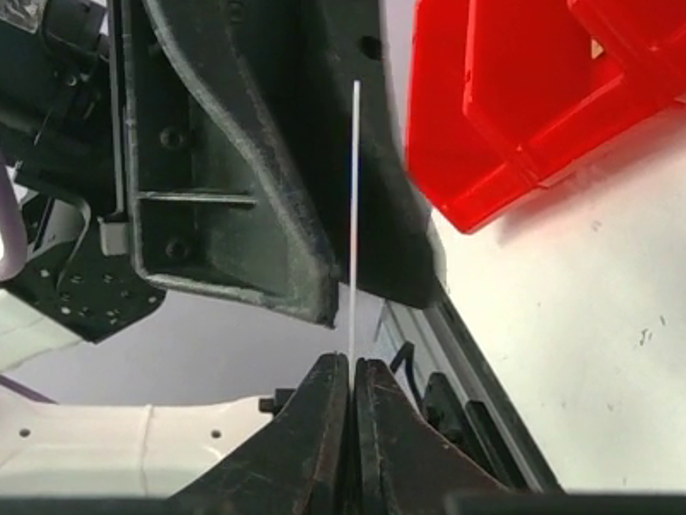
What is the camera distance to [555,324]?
0.457 metres

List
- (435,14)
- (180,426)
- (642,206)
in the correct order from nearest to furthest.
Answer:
(642,206), (180,426), (435,14)

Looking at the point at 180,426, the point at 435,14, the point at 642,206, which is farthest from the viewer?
the point at 435,14

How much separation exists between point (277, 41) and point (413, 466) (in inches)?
6.09

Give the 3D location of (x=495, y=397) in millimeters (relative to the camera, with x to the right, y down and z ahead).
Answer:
(107, 98, 515)

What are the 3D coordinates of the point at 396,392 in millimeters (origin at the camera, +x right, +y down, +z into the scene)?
(9, 22, 119)

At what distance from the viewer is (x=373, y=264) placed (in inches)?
6.86

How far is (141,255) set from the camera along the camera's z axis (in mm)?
201

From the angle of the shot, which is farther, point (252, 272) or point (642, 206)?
point (642, 206)

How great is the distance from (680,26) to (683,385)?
15.8 centimetres

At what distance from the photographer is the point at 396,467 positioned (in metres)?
0.086

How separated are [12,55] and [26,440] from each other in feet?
0.955

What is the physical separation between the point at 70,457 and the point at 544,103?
36.0 centimetres

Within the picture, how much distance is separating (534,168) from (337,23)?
0.814ft

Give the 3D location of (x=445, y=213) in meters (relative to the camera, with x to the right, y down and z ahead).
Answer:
(0.074, -0.032, 0.535)

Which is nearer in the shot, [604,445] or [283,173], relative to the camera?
[283,173]

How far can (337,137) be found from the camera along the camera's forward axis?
0.190m

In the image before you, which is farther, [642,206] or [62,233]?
[642,206]

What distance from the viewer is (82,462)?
46.5 centimetres

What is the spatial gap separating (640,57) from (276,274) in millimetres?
223

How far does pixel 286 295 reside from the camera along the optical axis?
0.161 meters

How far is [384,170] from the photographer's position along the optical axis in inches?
6.88

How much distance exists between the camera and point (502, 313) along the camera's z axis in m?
0.534
